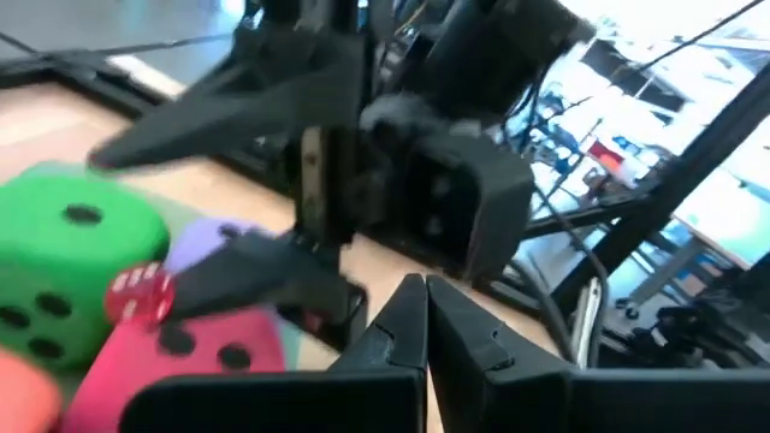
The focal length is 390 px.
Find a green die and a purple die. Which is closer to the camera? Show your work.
Green die: at (84, 229), depth ≈ 20.5 cm
Purple die: at (209, 232), depth ≈ 25.4 cm
Compare the depths: 20.5 < 25.4
Answer: green die
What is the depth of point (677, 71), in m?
4.232
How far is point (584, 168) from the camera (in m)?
4.812
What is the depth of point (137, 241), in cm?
21.8
